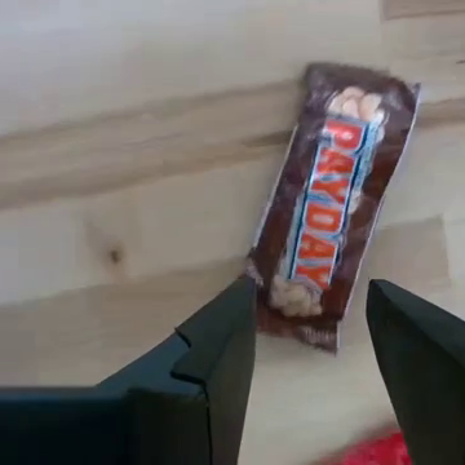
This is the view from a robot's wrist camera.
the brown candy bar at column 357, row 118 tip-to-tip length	9.5 cm
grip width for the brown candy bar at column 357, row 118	3.5 cm
